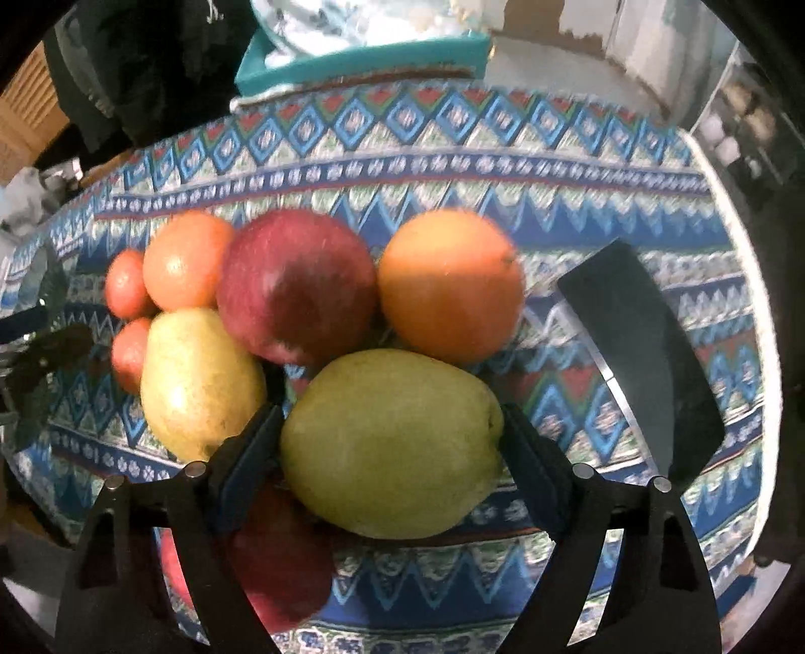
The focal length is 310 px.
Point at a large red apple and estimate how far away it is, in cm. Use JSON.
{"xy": [297, 287], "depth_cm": 10.5}
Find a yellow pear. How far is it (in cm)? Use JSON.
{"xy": [199, 383], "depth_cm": 10.5}
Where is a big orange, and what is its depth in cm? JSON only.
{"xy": [451, 287], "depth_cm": 10.8}
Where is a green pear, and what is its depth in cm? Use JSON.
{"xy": [393, 443], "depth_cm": 8.9}
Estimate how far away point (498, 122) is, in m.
0.179
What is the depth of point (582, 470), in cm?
6.8
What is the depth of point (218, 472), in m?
0.069
